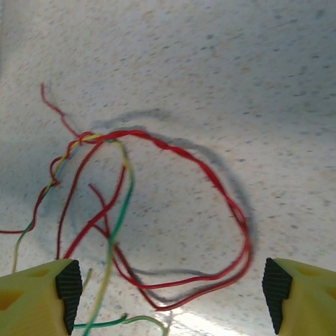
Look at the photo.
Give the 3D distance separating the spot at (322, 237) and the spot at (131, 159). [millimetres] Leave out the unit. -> 151
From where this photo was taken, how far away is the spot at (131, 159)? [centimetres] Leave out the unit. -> 23.4
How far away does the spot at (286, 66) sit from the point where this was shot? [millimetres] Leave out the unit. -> 175
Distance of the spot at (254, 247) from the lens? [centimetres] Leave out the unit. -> 17.6
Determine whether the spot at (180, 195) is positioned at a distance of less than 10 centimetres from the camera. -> no
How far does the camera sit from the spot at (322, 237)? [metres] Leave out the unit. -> 0.157
